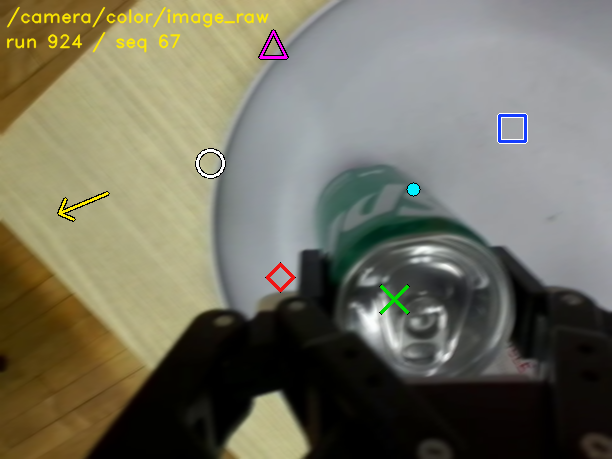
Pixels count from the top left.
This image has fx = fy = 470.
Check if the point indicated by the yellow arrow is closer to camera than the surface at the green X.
no
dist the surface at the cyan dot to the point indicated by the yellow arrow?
193 mm
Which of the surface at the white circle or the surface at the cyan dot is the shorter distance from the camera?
the surface at the cyan dot
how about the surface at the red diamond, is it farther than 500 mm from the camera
no
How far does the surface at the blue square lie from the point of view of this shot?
226 mm
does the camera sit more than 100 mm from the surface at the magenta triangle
yes
